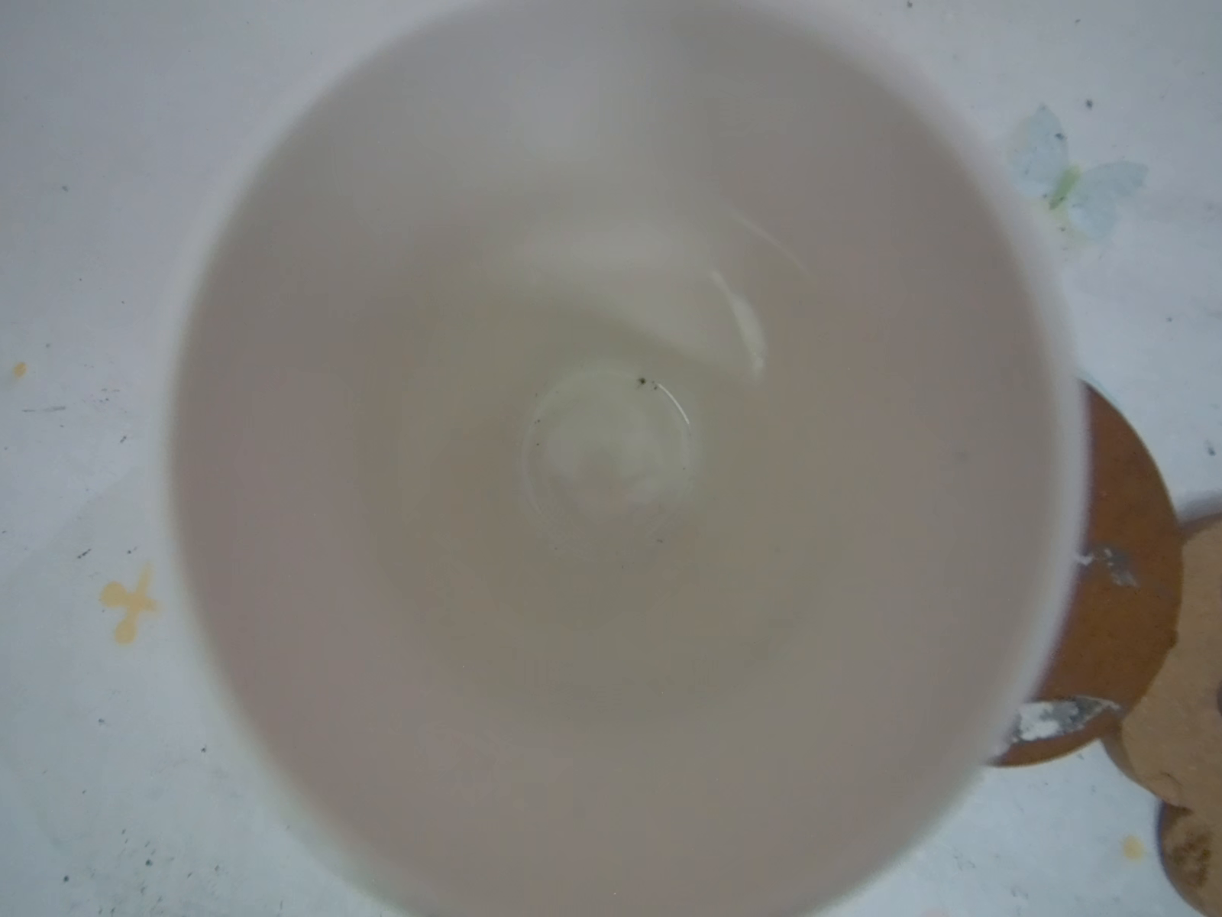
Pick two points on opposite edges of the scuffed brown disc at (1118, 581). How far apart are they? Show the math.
Real span: about 6.8 cm
Edges: (1100, 698), (1141, 442)
Span in the image = sqrt((1141 - 1100)^2 + (698 - 442)^2) = 259 px
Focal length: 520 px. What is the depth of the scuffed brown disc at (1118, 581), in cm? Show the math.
Distance from the camera = focal length * real span / span in the image = 520 * 6.8 / 259 = 13.7 cm
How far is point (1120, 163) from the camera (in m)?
0.17
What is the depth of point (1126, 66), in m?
0.17
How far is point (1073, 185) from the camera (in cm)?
16.9
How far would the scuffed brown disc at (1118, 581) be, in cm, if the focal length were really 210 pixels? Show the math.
Distance from the camera = focal length * real span / span in the image = 210 * 6.8 / 259 = 5.5 cm
